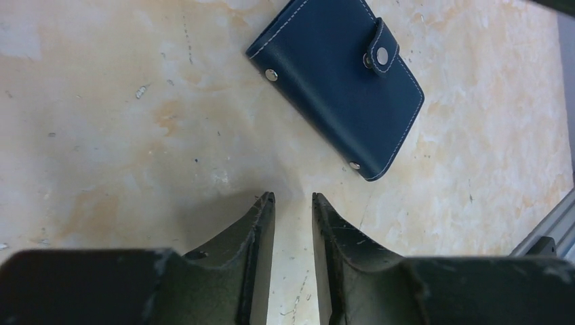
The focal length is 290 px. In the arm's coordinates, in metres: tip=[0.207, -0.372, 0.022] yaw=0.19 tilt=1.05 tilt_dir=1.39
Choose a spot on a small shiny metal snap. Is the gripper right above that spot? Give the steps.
Small shiny metal snap: at (270, 74)
Where the gripper would land: (281, 199)
Offset right in the picture: about -0.013 m
Offset up in the picture: about 0.063 m
Picture right, in the arm's axes = (cos(yaw), sin(yaw)) = (cos(0.19), sin(0.19)) = (0.982, 0.189)
Picture up, in the arm's axes = (-sin(yaw), cos(yaw)) = (-0.189, 0.982)
Move = offset right * picture right + offset up * picture up = -0.013 * (0.982, 0.189) + 0.063 * (-0.189, 0.982) = (-0.025, 0.059) m
Target = tip + move = (0.207, -0.372) + (-0.025, 0.059) = (0.182, -0.313) m
Length of the move = sqrt((-0.025)^2 + 0.059^2) = 0.064 m
Lined up (within 0.02 m)? 0.064 >= 0.02, so no
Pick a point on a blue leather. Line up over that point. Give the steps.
Blue leather: at (360, 101)
Where the gripper would land: (281, 199)
Offset right in the picture: about 0.040 m
Offset up in the picture: about 0.054 m
Picture right, in the arm's axes = (cos(yaw), sin(yaw)) = (cos(0.19), sin(0.19)) = (0.982, 0.189)
Picture up, in the arm's axes = (-sin(yaw), cos(yaw)) = (-0.189, 0.982)
Move = offset right * picture right + offset up * picture up = 0.040 * (0.982, 0.189) + 0.054 * (-0.189, 0.982) = (0.029, 0.061) m
Target = tip + move = (0.207, -0.372) + (0.029, 0.061) = (0.236, -0.311) m
Length of the move = sqrt(0.029^2 + 0.061^2) = 0.068 m
Already lined up (within 0.02 m)? 0.068 >= 0.02, so no
